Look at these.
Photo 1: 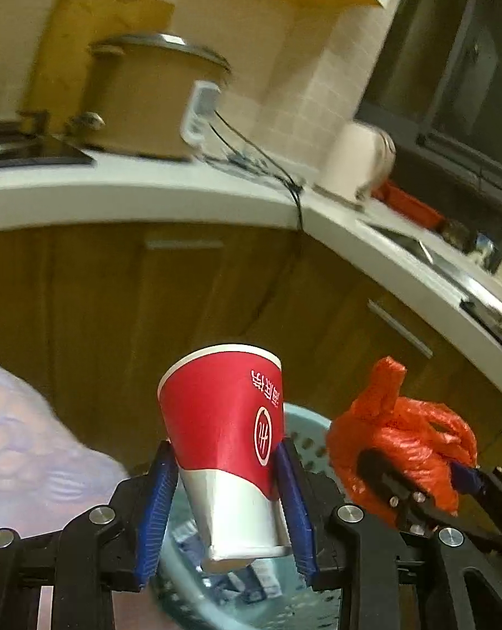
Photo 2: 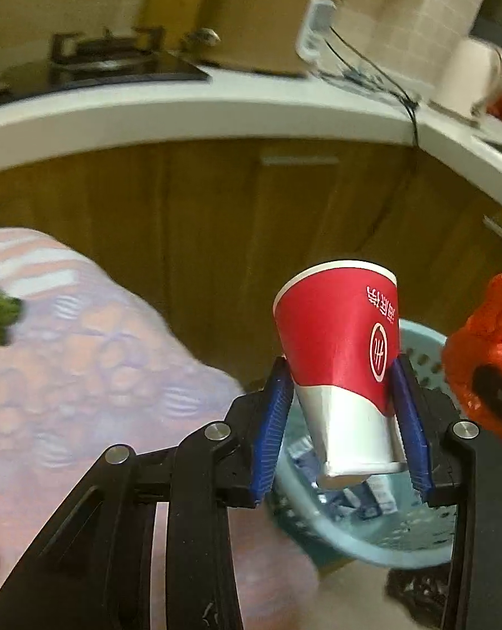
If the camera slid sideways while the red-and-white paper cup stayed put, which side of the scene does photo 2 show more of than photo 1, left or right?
left

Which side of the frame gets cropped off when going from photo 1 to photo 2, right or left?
right

